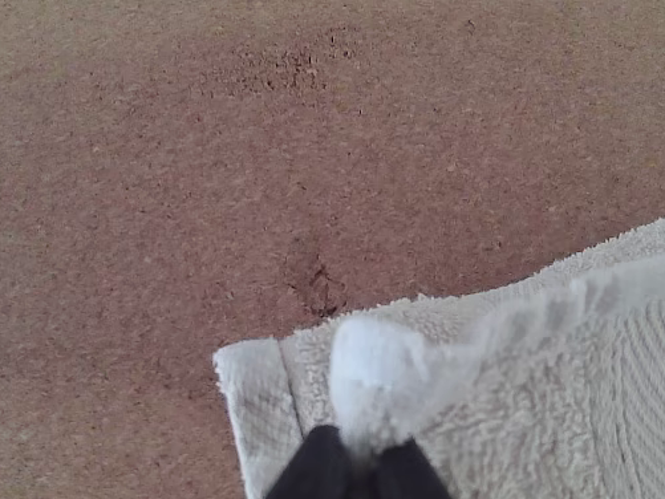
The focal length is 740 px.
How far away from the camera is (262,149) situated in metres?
0.21

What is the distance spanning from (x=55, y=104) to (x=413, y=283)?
12.5 cm

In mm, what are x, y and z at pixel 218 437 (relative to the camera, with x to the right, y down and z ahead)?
(-31, 50, 190)

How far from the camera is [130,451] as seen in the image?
0.19 meters

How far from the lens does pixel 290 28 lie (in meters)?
0.23

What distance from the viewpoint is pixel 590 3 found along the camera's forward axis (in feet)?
0.79

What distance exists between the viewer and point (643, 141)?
226 millimetres

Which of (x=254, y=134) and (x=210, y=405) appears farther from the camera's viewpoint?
(x=254, y=134)

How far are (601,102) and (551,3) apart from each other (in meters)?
0.04

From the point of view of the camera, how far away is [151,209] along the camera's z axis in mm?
205

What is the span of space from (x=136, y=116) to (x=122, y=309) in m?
0.06

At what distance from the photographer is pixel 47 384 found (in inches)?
7.47

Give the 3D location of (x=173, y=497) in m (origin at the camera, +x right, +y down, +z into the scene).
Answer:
(-0.044, 0.066, 0.184)

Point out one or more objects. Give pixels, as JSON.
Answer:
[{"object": "towel", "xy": [543, 446]}]

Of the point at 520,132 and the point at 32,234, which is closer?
the point at 32,234

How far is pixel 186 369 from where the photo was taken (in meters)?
0.19

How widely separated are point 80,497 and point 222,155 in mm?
107
